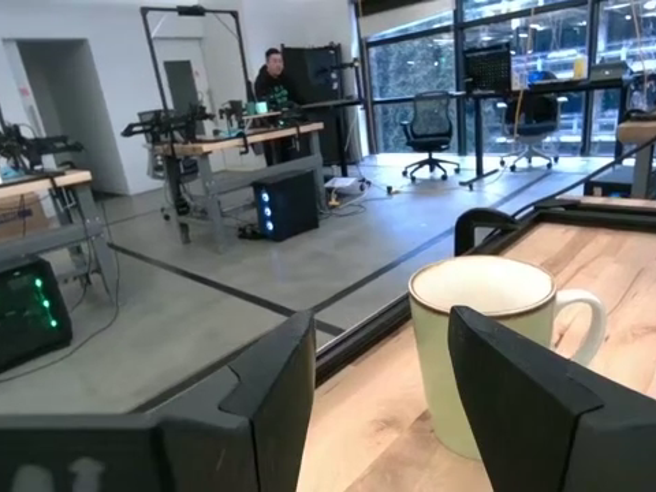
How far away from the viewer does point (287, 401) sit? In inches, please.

approx. 3.0 inches

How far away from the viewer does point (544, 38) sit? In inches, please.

approx. 165.5 inches

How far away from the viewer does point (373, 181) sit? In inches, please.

approx. 195.0 inches

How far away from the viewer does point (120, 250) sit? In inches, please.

approx. 147.3 inches

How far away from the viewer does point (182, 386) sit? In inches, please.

approx. 71.7 inches

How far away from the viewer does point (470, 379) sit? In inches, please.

approx. 3.5 inches

